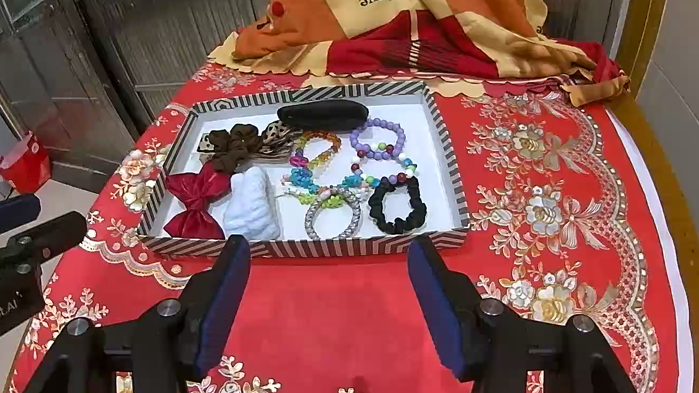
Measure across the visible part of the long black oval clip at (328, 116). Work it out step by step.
Physical size ≈ 10.8 cm
Endpoints: (278, 116), (368, 116)
Size in pixels = 368 − 278 = 90 px
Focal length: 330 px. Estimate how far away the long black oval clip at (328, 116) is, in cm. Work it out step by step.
Depth = focal length × physical size / size in pixels = 330 × 10.8 / 90 = 39.6 cm
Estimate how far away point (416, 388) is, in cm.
20.3
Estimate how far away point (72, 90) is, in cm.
116.5
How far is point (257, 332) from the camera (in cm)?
25.4
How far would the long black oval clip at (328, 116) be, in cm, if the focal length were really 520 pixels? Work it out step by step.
Depth = focal length × physical size / size in pixels = 520 × 10.8 / 90 = 62.4 cm
